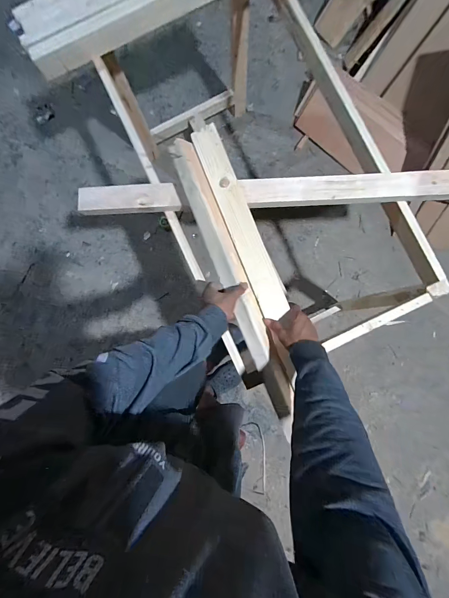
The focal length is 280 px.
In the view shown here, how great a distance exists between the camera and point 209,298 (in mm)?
561

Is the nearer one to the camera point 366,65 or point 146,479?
point 146,479

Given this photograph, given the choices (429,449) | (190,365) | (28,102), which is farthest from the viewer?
(28,102)

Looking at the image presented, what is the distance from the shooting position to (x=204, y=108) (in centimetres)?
139.0

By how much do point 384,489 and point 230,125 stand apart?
5.401 ft

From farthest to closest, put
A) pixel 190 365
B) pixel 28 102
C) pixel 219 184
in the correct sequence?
pixel 28 102 > pixel 219 184 > pixel 190 365

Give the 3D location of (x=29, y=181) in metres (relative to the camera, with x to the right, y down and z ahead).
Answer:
(-1.049, -0.635, 1.510)

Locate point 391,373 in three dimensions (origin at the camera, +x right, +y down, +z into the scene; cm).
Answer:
(82.9, 36.9, 139.4)

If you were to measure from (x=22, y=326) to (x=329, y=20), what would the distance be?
2.279m

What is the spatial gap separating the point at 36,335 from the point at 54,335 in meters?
0.088

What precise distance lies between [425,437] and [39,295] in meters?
2.066

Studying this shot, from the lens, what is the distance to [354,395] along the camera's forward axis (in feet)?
4.543

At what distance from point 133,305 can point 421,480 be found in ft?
5.440

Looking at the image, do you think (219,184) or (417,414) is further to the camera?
(417,414)

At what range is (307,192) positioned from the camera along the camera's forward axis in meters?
0.700

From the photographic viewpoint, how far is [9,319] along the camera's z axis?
1489 mm

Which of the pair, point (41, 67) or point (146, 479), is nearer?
point (146, 479)

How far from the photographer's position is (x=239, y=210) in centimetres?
65.4

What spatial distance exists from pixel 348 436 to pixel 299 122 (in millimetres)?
1555

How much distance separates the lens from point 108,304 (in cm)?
145.9

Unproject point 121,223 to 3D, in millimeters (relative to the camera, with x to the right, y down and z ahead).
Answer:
(-531, -391, 1444)

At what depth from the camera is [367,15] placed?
4.858 feet

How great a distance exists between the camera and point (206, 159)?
0.658m
